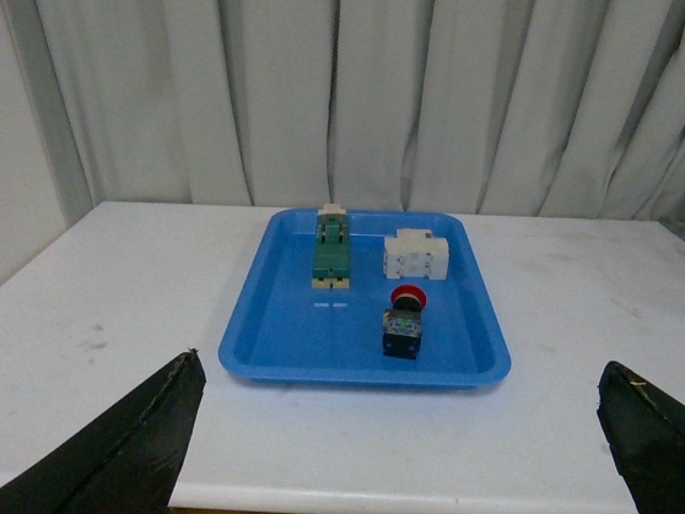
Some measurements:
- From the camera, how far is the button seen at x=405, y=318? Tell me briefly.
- The button seen at x=405, y=318 sits about 478 millimetres away.
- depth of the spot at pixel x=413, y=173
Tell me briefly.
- Close to 714 millimetres.
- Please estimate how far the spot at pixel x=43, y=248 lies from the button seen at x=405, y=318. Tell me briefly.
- I'd say 503 millimetres.
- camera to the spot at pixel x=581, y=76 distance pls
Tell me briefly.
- Its depth is about 630 millimetres.
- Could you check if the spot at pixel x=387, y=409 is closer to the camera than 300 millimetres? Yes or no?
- no
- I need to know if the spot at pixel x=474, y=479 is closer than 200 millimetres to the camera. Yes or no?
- no
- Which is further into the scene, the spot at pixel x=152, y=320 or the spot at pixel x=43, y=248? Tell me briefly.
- The spot at pixel x=43, y=248 is further away.
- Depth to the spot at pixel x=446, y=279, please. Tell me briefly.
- Roughly 592 millimetres from the viewpoint.
